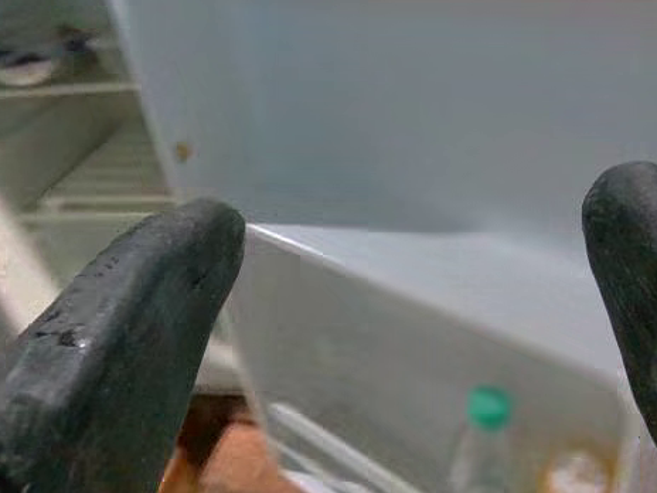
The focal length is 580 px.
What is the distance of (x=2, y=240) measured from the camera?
2.565 feet

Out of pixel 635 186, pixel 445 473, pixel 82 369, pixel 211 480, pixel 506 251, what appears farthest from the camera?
pixel 211 480

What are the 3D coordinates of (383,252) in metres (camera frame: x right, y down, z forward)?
(0.034, 0.004, 0.356)

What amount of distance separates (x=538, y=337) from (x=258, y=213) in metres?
0.215

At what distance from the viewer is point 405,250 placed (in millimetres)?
353

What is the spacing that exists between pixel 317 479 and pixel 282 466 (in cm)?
5.2

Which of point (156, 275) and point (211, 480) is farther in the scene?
point (211, 480)

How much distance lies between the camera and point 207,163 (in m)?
0.423

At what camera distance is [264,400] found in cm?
56.5

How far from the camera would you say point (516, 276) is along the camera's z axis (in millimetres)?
313

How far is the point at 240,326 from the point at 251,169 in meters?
0.151

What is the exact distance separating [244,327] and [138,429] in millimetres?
452

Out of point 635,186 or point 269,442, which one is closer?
point 635,186

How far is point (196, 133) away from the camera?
1.345ft

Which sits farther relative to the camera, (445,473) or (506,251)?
(445,473)

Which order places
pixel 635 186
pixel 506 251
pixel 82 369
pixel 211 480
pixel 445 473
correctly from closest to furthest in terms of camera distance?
pixel 82 369
pixel 635 186
pixel 506 251
pixel 445 473
pixel 211 480

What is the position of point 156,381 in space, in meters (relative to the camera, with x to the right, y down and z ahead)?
(-0.021, 0.017, 0.073)

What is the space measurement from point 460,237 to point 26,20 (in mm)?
744

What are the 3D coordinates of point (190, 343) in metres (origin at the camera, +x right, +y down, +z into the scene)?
(-0.019, 0.014, 0.084)

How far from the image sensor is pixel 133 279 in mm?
71

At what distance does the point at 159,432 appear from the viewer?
7.5 centimetres

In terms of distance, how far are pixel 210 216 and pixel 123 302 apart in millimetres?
30

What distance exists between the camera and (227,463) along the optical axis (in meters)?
0.767
